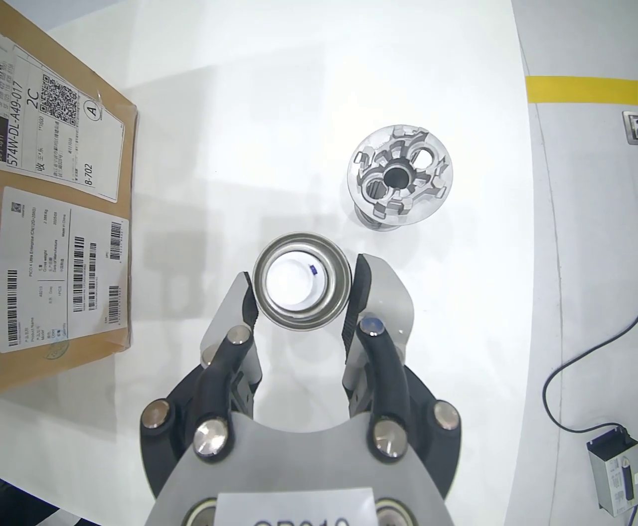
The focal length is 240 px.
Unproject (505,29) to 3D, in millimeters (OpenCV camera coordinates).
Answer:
(157, -191, 175)

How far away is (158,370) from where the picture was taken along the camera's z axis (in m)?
0.215

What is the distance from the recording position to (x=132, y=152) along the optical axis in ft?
0.715

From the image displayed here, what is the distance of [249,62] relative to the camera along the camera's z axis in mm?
205

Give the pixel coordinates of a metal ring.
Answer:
(298,313)

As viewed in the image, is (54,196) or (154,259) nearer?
(54,196)

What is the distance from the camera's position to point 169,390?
0.214 meters

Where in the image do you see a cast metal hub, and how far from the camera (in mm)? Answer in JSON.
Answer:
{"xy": [412, 197], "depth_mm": 134}

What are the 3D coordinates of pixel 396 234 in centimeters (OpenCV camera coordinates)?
(6.3, -1.9, 18.6)

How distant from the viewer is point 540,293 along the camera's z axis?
639 millimetres

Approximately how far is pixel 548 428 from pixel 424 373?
815 mm

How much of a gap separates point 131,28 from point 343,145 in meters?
0.267

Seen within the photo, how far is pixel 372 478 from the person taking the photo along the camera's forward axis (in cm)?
5.4

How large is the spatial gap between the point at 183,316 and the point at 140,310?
1.76 inches

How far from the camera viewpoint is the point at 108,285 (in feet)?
0.672

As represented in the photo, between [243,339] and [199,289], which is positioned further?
[199,289]

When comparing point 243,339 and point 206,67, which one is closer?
point 243,339

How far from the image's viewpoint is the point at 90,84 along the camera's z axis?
17.0 cm

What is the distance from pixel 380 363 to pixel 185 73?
0.940ft
